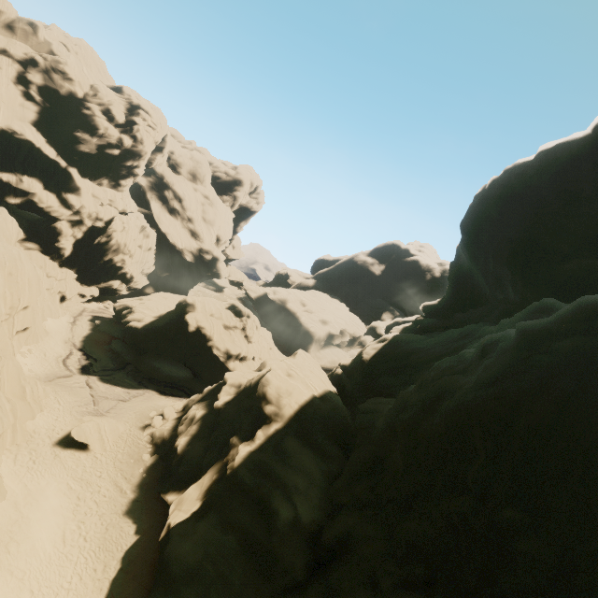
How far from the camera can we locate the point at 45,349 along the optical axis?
1405 inches

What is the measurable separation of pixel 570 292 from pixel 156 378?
45.3 m

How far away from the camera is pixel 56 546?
17.8 metres

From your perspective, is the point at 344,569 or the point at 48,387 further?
the point at 48,387

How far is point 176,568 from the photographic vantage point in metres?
16.2

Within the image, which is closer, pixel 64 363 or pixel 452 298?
pixel 64 363

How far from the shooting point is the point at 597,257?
26.3m

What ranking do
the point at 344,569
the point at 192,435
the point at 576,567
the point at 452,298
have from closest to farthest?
the point at 576,567 → the point at 344,569 → the point at 192,435 → the point at 452,298

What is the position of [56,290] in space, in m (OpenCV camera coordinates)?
(-37.13, -1.36, 45.78)

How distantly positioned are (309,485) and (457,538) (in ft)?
34.7

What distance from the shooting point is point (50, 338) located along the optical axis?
38.3 metres

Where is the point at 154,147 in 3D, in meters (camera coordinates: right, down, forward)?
(-28.68, -30.17, 59.41)

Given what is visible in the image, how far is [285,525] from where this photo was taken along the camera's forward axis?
1788 cm

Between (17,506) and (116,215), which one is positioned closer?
(17,506)

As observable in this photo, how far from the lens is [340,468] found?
23422mm

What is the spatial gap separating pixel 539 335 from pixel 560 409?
346 cm

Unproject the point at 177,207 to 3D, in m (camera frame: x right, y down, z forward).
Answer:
(-30.89, -23.08, 75.75)

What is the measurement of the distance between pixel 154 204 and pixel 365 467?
243ft

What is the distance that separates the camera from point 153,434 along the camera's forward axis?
28562 millimetres

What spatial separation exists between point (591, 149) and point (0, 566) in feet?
174

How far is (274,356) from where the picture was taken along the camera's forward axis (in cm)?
5466

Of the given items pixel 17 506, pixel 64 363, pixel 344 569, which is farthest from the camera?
pixel 64 363

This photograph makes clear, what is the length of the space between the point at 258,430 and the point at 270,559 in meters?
8.45
